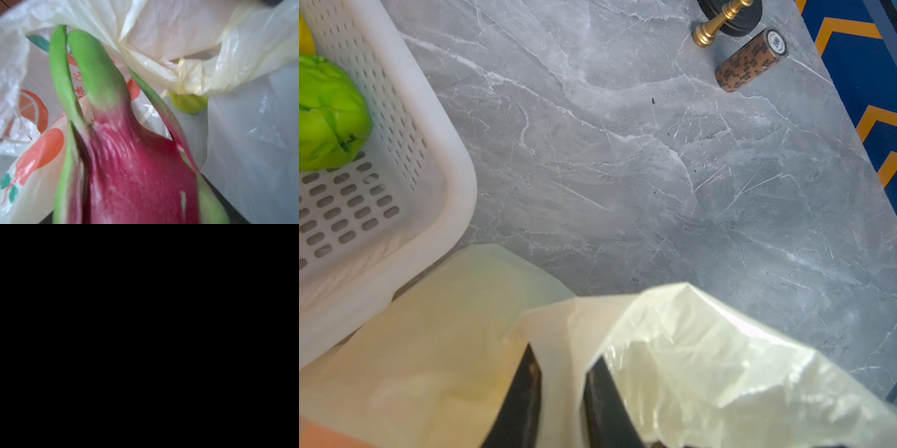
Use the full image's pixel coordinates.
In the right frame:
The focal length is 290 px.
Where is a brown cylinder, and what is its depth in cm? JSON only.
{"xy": [750, 61], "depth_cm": 34.7}
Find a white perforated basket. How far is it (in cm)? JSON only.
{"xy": [435, 182], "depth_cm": 16.3}
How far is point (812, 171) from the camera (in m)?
0.42
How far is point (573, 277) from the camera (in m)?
0.27
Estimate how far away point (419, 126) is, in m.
0.16
